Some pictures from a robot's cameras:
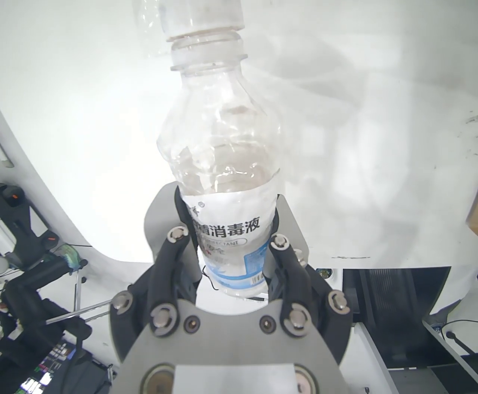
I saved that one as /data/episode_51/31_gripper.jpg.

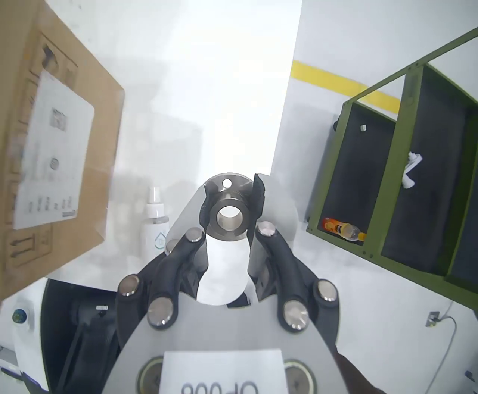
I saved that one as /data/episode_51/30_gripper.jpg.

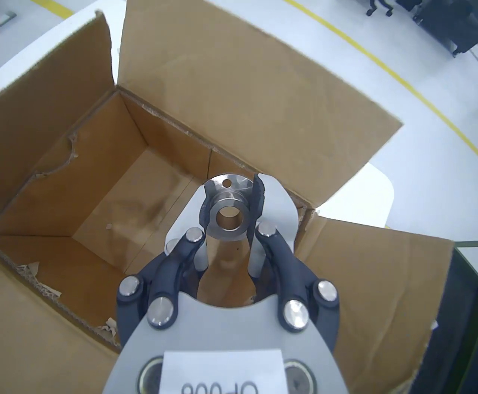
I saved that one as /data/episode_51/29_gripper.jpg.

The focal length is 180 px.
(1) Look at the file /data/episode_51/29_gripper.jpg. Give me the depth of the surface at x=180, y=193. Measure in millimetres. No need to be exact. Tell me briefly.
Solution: 358 mm, roughly.
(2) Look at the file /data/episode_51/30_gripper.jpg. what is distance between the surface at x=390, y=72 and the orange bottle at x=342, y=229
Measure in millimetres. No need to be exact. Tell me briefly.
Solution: Best guess: 1036 mm.
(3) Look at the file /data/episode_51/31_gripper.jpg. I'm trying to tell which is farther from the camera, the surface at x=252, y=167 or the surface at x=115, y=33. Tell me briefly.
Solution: I'd go with the surface at x=115, y=33.
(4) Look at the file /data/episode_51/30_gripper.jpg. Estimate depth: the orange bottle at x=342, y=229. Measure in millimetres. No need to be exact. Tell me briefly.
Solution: That's 730 mm.
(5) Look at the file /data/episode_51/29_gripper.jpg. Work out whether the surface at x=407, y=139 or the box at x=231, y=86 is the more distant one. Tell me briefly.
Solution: I think the surface at x=407, y=139.
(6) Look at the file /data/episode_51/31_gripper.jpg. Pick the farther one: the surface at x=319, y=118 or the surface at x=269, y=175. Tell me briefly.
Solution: The surface at x=319, y=118 is further.
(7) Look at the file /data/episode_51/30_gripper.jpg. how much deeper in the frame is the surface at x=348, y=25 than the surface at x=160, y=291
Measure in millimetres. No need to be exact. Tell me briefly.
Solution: It's 884 mm farther away.
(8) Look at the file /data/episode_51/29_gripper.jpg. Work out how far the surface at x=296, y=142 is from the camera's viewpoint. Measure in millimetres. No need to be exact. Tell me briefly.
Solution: Estimated at 190 mm.
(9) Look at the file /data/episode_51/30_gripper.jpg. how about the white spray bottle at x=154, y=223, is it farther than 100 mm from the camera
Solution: yes
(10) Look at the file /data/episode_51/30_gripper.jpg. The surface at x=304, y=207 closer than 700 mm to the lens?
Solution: no
